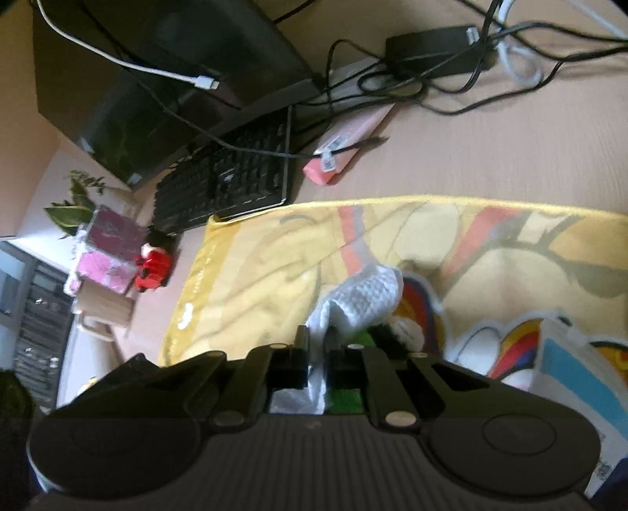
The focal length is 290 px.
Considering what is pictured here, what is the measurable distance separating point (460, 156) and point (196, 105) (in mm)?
280

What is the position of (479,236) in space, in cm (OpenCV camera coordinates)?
(11.0, -1.8, 16.8)

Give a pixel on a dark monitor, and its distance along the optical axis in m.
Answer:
(157,78), 0.250 m

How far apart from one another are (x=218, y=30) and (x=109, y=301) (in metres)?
0.564

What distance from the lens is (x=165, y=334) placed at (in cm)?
39.0

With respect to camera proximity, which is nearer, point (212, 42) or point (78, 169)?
point (212, 42)

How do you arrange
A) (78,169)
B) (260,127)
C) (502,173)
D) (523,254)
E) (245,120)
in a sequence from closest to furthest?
1. (523,254)
2. (502,173)
3. (245,120)
4. (260,127)
5. (78,169)

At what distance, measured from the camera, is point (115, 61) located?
214 mm

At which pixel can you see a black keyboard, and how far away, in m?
[227,180], 0.381 m

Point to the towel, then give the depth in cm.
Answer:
(274, 268), 28.9 cm

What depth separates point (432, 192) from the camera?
210mm

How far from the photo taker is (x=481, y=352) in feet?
0.465

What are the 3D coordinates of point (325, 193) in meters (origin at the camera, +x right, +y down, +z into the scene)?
(0.015, -0.070, 0.288)

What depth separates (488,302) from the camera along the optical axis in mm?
150

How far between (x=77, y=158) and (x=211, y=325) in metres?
1.177

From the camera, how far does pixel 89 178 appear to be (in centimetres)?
92.7

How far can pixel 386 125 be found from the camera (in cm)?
27.1

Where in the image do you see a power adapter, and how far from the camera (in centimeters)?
[432,47], 22.1 centimeters

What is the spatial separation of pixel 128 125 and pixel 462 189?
48.6 cm

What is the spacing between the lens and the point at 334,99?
12.42 inches

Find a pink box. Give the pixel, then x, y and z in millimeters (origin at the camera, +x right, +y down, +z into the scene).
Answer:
(346, 154), at (34, -106, 269)

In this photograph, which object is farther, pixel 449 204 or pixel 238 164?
pixel 238 164
